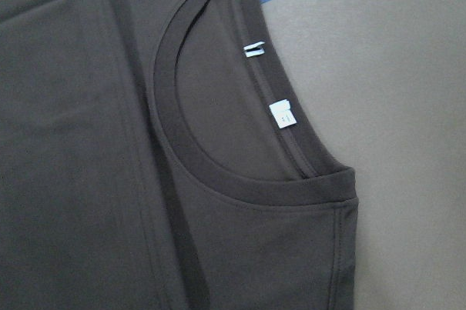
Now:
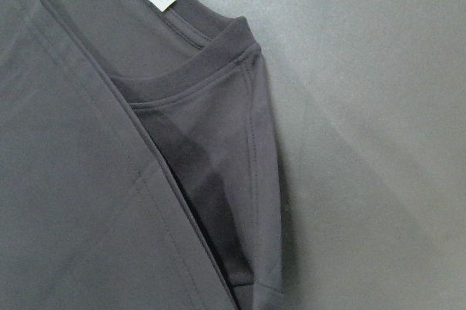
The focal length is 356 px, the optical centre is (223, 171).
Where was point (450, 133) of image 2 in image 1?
out of view
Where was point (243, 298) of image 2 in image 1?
out of view
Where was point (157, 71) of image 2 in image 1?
[255, 177]
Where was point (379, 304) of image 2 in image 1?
out of view
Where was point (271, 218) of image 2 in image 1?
out of view
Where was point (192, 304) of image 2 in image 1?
out of view
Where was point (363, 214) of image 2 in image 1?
out of view
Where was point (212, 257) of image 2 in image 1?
out of view
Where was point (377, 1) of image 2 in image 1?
out of view
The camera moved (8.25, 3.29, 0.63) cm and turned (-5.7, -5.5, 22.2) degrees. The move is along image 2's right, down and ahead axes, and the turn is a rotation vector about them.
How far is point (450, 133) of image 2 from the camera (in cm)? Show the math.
Match in image 1: out of view, so can't triangulate
Depth by eye ≈ 18.8 cm
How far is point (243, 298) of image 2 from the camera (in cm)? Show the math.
Match in image 1: out of view, so can't triangulate
Depth by eye ≈ 20.7 cm
